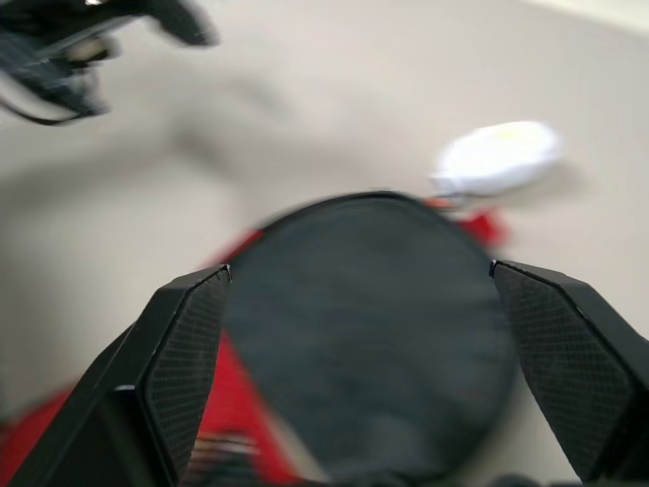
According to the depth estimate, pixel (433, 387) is 20 cm from the camera.
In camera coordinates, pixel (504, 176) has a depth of 27 cm.
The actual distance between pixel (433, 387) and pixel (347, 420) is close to 5 cm.
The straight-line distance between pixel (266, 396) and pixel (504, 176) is 21 cm.
